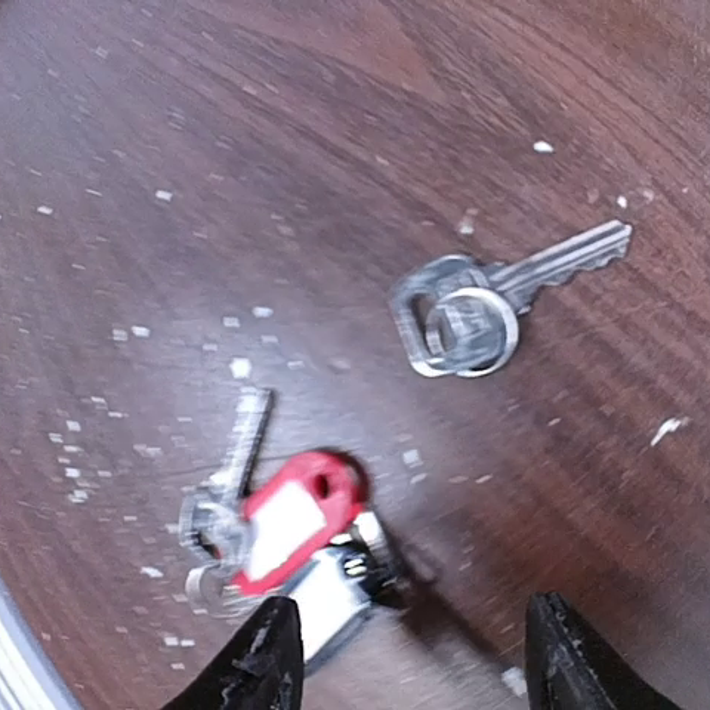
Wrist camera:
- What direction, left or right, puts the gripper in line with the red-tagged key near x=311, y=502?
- left
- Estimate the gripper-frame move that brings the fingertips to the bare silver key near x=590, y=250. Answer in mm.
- 37 mm to the right, 67 mm up and 36 mm forward
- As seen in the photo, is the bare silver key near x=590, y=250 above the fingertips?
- yes
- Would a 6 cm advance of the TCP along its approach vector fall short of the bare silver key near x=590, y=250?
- no
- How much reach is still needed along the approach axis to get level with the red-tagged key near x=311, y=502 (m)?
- approximately 0.027 m
